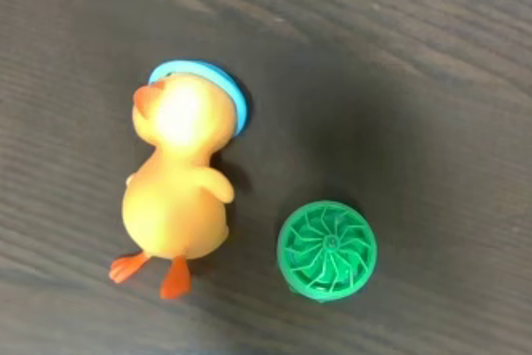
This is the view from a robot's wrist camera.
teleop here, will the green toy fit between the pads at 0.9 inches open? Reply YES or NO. NO.
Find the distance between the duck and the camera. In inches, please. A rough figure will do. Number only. 10
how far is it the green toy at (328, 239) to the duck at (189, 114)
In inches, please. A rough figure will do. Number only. 4
